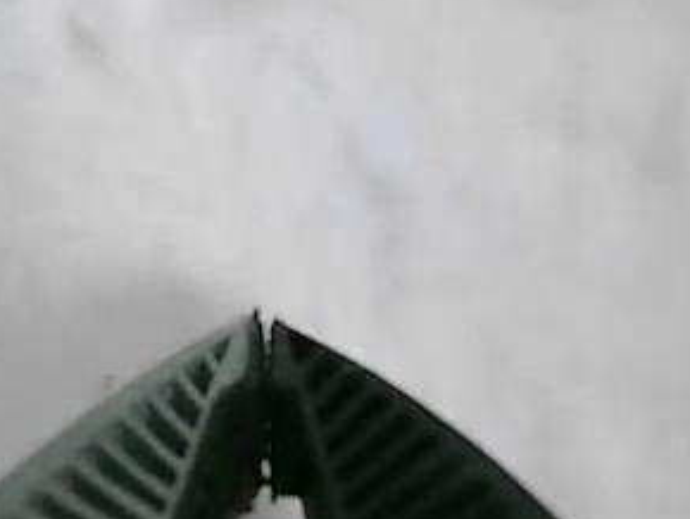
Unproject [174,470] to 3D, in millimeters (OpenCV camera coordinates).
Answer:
(-16, 19, 101)

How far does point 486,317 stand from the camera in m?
0.126

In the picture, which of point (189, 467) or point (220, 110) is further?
point (220, 110)

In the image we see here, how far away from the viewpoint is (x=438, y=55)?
0.412 feet

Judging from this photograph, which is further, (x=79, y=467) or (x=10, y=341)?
(x=10, y=341)

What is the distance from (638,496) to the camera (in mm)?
125

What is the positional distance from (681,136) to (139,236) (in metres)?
0.064

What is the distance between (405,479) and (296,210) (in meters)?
0.039

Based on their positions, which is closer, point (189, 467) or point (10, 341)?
point (189, 467)

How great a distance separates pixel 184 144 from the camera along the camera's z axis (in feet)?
0.426

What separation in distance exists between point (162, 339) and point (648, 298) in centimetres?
5.7

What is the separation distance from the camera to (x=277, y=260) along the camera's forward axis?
0.129 meters

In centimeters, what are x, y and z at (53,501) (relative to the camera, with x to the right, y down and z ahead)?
(-2.6, 2.1, 9.7)

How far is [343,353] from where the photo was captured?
0.411 ft

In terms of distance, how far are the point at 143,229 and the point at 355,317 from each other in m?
0.028

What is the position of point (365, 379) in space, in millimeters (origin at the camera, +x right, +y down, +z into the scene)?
(2, 12, 114)

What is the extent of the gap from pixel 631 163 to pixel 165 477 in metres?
0.062

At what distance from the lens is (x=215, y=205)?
0.130 m

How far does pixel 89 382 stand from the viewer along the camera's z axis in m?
0.133

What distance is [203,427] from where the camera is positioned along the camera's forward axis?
0.348 ft
